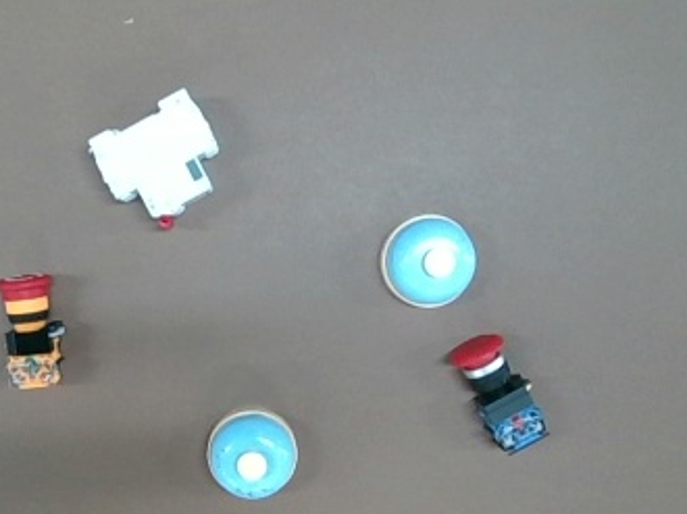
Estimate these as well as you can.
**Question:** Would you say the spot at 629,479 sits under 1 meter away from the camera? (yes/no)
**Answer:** yes

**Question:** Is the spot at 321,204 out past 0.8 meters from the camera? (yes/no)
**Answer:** no

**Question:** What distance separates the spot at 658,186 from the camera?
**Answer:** 0.596 meters

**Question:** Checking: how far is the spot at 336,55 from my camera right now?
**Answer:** 0.572 meters

